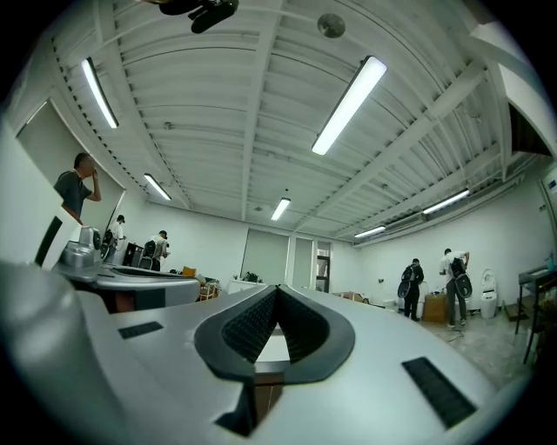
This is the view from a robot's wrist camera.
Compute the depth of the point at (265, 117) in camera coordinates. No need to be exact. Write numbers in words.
one hundred thirty-seven centimetres
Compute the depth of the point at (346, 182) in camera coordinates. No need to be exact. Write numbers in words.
two hundred twenty-eight centimetres
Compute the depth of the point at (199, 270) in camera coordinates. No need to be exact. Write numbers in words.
three hundred sixty-one centimetres
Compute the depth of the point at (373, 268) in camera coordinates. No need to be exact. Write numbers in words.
four hundred twenty-nine centimetres
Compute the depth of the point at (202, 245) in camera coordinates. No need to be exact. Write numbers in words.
three hundred eighty-eight centimetres
